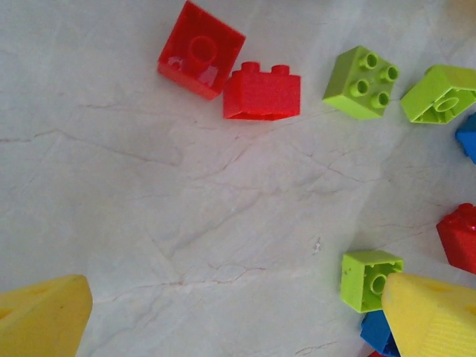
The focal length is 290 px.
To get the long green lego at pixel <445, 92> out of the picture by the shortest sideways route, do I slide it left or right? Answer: right
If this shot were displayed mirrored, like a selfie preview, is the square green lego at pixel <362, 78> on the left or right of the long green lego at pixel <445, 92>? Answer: right
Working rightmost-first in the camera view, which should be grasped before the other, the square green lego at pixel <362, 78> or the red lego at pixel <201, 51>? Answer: the square green lego
